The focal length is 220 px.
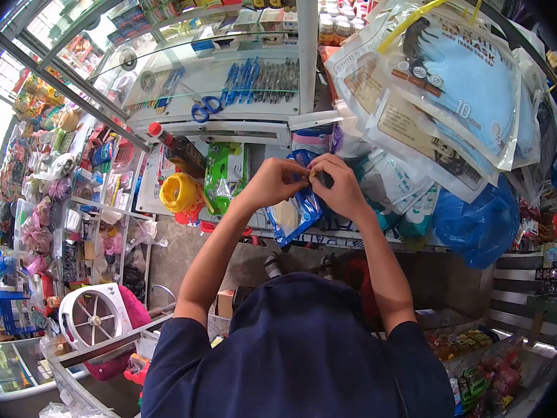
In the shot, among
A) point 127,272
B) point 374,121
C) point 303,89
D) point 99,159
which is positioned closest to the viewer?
point 374,121

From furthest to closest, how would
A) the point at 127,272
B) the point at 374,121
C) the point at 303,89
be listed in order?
1. the point at 127,272
2. the point at 303,89
3. the point at 374,121

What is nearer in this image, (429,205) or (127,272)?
(429,205)

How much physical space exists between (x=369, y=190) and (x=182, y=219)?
543 mm

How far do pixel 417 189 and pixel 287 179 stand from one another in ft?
0.97

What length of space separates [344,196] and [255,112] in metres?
0.28

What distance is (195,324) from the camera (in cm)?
32.0

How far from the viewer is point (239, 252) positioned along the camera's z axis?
160.1cm

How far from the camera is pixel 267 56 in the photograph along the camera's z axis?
486mm

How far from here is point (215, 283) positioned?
395 millimetres

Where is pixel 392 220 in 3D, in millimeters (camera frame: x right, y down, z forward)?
(322, 30, 545)

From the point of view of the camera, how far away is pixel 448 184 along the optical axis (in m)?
0.18

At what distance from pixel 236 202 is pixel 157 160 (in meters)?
0.51

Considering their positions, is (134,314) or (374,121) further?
(134,314)

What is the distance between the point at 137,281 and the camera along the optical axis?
1.42 m

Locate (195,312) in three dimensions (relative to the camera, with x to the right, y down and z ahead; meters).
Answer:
(-0.159, 0.200, 0.359)

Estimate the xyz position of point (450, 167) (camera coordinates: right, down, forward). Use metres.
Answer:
(0.190, -0.047, 0.177)

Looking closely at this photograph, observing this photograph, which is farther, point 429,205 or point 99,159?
point 99,159

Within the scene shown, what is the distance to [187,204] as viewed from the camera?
58.6 centimetres

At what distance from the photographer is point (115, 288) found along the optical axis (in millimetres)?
773

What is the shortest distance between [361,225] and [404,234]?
24.1 cm

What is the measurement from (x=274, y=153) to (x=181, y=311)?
51.4 centimetres

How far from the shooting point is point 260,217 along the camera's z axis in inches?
24.18
